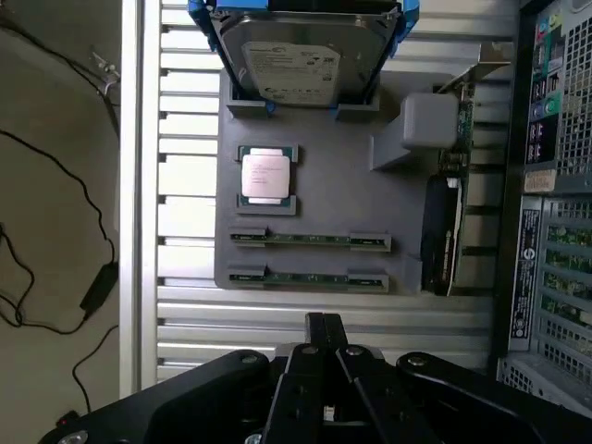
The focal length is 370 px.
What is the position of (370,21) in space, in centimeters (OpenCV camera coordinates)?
(3.9, -10.7, 18.9)

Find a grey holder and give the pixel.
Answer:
[314, 175]

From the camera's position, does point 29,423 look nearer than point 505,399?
No

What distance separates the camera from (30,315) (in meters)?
1.266

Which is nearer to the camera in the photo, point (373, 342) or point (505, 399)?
point (505, 399)

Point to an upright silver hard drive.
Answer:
[306, 56]

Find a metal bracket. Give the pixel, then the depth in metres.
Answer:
(483,65), 0.216 metres

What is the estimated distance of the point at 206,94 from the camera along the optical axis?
34.4cm

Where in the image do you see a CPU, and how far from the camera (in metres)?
(268, 173), 0.325 metres

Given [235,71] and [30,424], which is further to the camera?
[30,424]

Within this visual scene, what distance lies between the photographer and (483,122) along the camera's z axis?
0.341 meters

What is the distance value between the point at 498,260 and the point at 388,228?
0.106 meters

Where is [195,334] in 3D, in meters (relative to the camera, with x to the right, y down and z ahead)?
(-0.098, 0.106, 0.357)

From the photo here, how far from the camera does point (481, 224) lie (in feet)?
1.137

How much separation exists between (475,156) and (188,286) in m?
0.303

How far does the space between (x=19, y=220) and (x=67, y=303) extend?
0.330m

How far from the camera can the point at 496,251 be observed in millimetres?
346

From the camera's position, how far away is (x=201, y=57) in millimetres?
343

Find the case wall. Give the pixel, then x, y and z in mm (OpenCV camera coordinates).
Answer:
(546, 185), at (204, -33, 293)

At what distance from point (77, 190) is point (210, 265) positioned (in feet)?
3.599

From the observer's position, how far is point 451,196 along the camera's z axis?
26.3 cm

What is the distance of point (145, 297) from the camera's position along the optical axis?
354 mm
